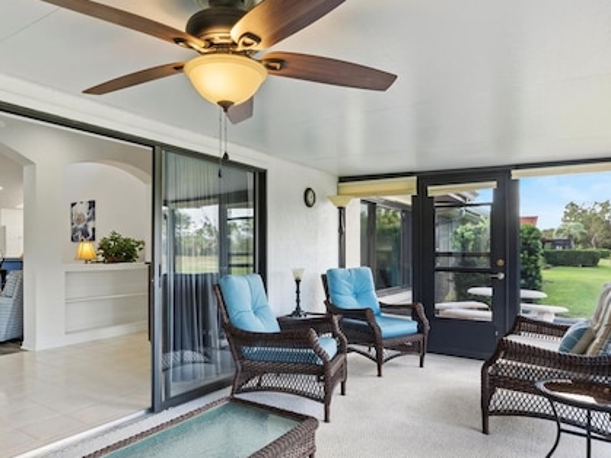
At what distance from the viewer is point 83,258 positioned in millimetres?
6521

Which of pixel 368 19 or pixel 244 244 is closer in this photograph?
pixel 368 19

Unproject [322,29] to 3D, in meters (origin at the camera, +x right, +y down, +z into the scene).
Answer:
(0.07, -0.87, 1.97)

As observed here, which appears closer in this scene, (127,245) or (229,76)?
(229,76)

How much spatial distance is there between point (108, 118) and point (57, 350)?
3282 mm

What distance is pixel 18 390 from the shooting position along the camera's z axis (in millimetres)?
3535

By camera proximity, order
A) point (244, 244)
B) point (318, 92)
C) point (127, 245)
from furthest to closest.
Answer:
point (127, 245)
point (244, 244)
point (318, 92)

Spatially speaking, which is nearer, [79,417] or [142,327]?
[79,417]

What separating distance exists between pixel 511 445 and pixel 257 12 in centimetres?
291

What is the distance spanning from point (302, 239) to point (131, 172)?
2.97 meters

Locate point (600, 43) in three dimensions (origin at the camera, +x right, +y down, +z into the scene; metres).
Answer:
(1.37, -0.87, 2.23)

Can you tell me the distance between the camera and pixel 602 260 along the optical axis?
5255 mm

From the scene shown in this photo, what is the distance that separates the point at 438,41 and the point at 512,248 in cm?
364

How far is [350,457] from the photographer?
8.64ft

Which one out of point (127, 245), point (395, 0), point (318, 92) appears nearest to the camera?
point (395, 0)

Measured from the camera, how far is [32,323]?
4.96 m

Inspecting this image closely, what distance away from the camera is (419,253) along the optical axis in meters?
5.61

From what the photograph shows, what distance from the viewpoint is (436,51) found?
2.26m

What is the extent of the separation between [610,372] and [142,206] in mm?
6997

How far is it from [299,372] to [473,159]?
308cm

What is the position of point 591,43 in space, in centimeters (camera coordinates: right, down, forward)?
(133, -87, 223)

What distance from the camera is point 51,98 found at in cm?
270
